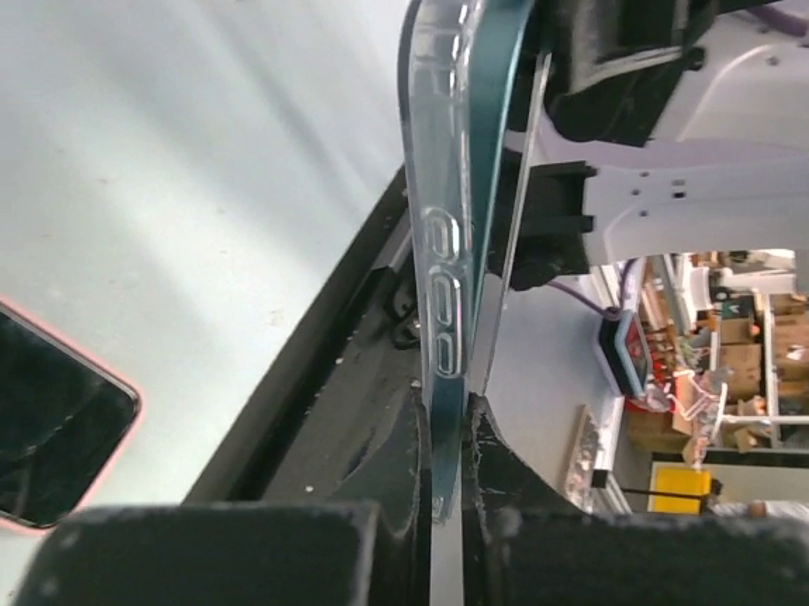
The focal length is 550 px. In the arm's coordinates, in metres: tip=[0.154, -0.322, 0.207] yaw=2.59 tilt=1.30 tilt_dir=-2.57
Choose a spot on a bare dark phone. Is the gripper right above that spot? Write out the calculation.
Bare dark phone: at (66, 414)
Spot straight below the gripper: (108, 419)
Error right in the image ≈ -0.017 m
Error up in the image ≈ 0.003 m
Image right, in the arm's axes = (cos(yaw), sin(yaw)) = (cos(2.59), sin(2.59)) = (-0.852, 0.524)
Image up, in the arm's axes = (-sin(yaw), cos(yaw)) = (-0.524, -0.852)
Move = error right * image right + error up * image up = -0.017 * (-0.852, 0.524) + 0.003 * (-0.524, -0.852) = (0.013, -0.011) m
Target = tip + move = (0.154, -0.322) + (0.013, -0.011) = (0.167, -0.333) m
Distance to move = sqrt(0.013^2 + (-0.011)^2) = 0.017 m
Lined up (within 0.02 m)? 0.017 < 0.02, so yes
